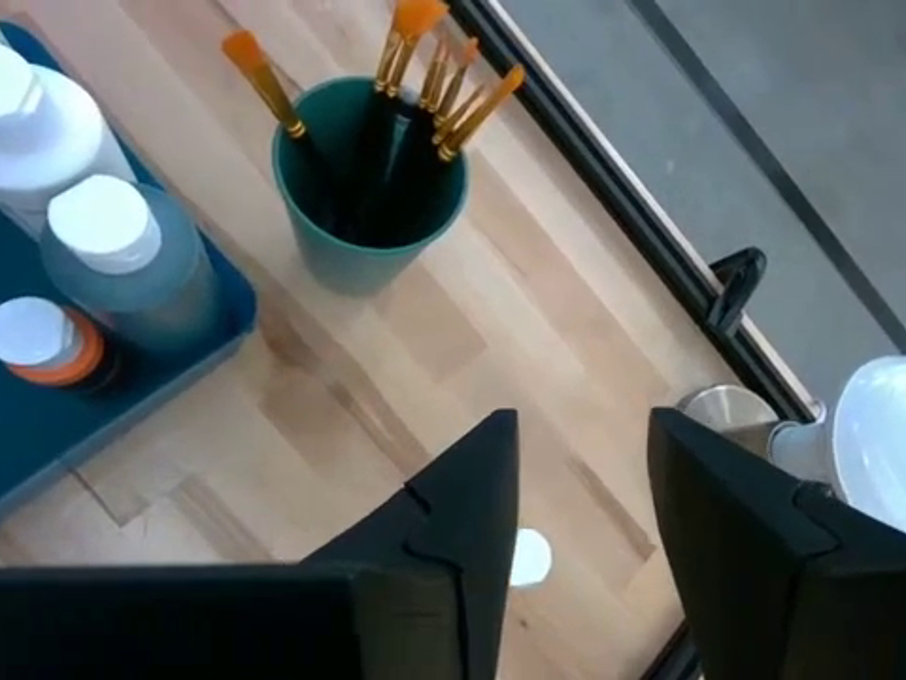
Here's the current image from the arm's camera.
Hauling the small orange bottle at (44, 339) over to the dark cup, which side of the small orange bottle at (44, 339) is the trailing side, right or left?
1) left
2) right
1

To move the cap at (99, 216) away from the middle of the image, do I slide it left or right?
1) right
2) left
2

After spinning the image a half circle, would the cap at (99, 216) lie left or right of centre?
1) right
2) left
1

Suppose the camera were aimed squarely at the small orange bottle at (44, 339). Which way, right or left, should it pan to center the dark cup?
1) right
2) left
1

